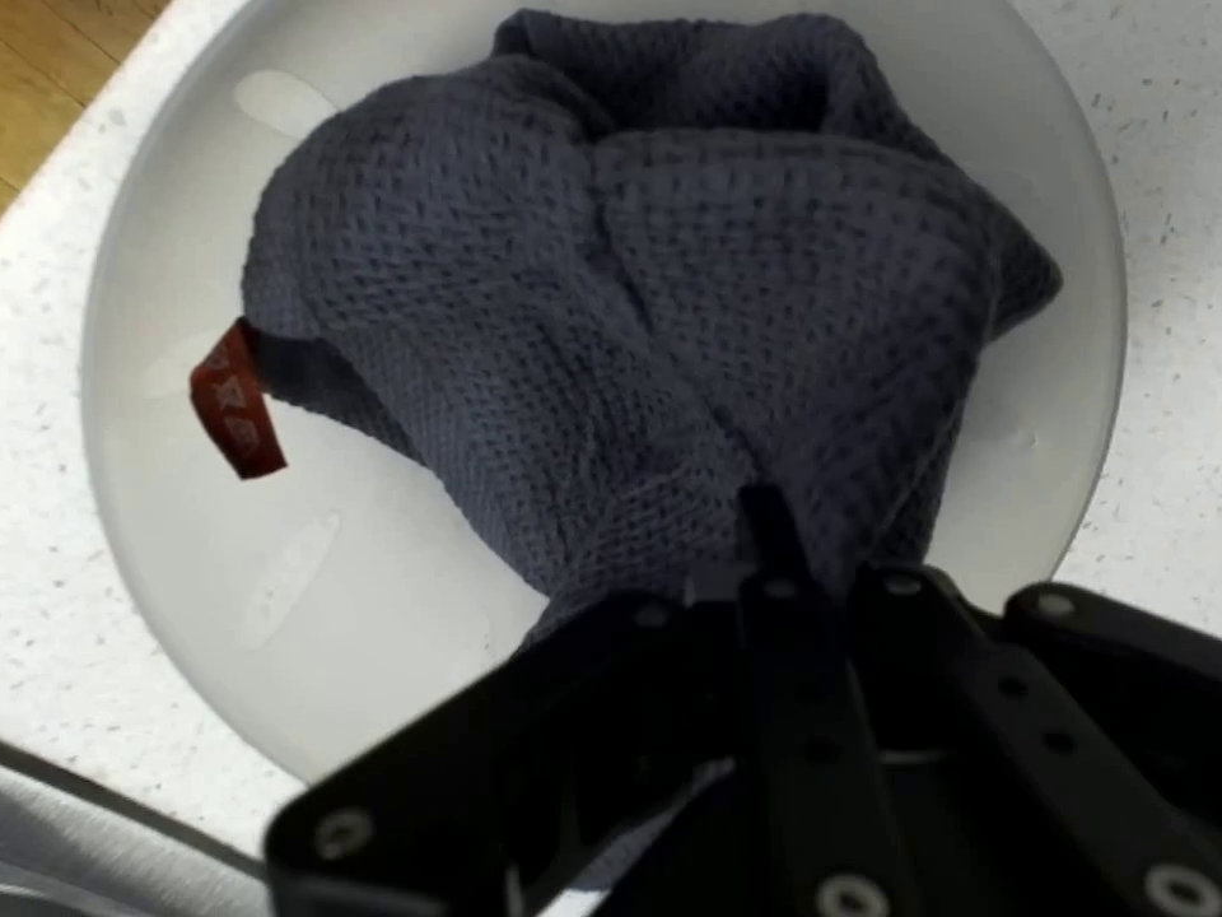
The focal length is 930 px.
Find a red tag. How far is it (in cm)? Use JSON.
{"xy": [229, 399], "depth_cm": 19.1}
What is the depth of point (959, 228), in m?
0.14
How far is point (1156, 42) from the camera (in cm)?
26.0
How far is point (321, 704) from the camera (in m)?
0.22
